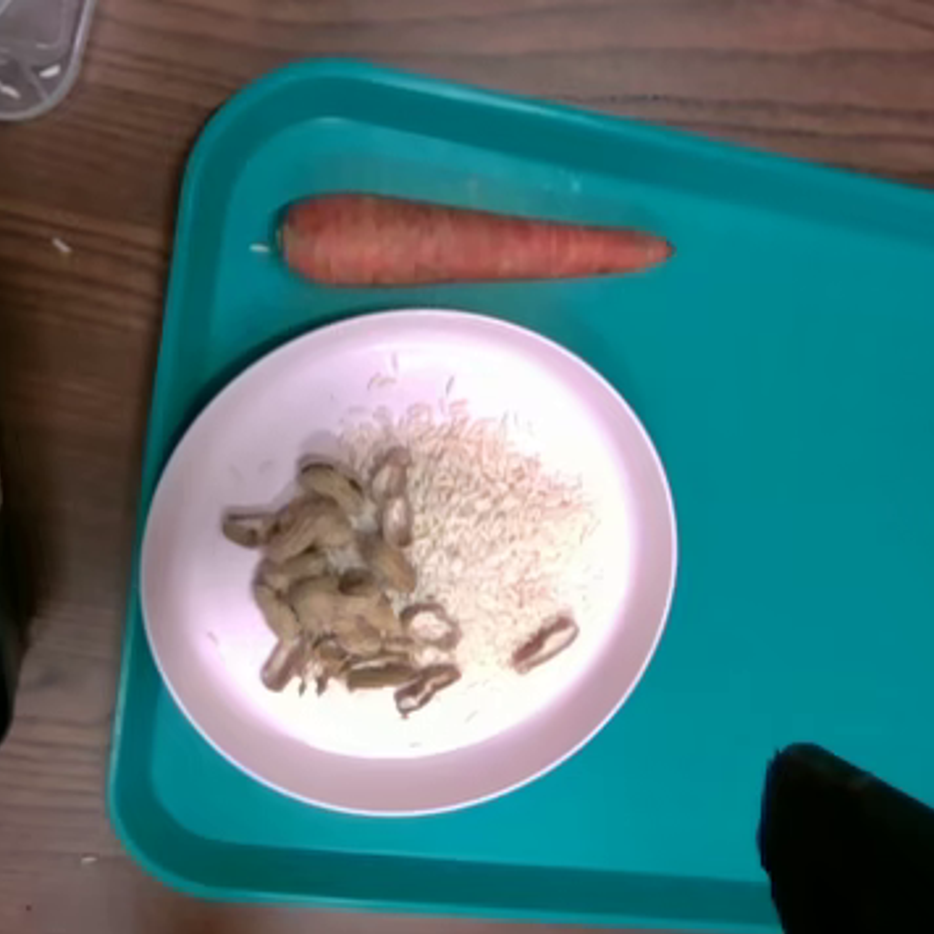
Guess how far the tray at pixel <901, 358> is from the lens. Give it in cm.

I'd say 31.8 cm.

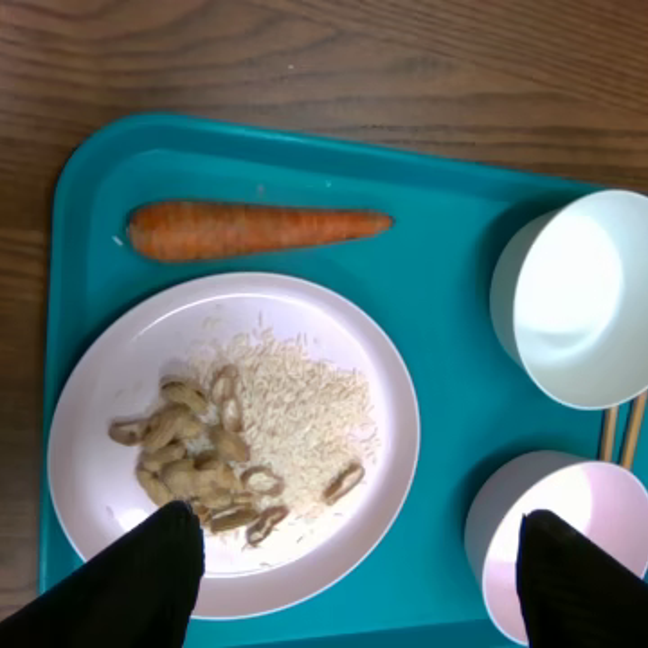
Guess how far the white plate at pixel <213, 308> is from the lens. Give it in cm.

I'd say 29.0 cm.

